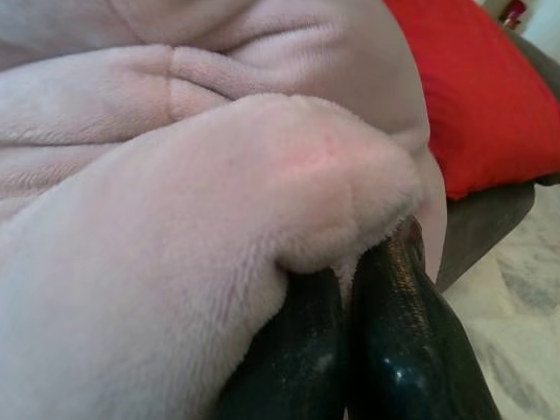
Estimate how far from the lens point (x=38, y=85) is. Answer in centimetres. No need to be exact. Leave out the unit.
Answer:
9
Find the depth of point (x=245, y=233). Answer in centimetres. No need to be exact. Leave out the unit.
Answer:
6
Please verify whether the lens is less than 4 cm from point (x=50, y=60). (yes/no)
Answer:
No.
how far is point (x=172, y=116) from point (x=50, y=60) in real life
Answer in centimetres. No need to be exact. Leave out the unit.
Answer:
3
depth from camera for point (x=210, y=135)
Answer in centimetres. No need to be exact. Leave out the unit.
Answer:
7
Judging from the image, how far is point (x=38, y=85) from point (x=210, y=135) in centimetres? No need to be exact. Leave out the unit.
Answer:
5
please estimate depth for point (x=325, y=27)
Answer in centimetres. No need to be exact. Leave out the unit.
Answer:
9
